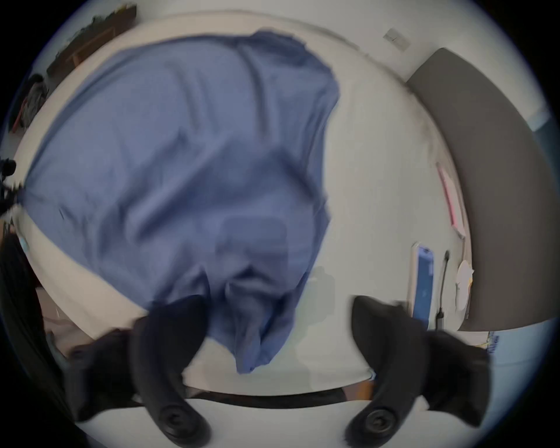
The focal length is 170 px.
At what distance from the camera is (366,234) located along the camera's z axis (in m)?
0.181

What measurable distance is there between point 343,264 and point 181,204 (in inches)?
7.73

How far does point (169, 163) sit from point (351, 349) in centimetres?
32.8

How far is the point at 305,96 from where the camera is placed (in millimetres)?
198

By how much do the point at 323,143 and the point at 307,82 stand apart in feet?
0.446

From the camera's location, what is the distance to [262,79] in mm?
228

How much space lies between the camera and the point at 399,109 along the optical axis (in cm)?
33.8

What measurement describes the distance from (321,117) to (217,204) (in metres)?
0.184

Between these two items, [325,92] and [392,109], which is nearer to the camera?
[325,92]

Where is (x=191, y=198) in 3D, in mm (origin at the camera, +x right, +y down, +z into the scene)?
(-106, -31, 179)

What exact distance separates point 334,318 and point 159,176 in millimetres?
271

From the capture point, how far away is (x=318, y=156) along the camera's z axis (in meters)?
0.181

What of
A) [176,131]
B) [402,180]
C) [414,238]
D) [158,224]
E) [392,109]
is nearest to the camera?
[158,224]

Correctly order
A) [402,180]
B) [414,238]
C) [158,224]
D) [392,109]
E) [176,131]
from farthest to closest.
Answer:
[392,109], [402,180], [414,238], [176,131], [158,224]

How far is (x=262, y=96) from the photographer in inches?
9.07

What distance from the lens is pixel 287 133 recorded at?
0.718 feet

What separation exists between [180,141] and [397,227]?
1.093 ft

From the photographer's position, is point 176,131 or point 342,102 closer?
point 176,131

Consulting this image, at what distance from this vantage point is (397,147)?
10.03 inches

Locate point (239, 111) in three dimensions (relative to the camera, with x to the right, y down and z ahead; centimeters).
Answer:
(-6.4, -17.7, 21.5)

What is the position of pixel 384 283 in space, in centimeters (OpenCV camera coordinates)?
(13.5, 7.7, 17.7)

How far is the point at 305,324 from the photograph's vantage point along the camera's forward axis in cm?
14.1

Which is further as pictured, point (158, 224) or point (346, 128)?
point (346, 128)
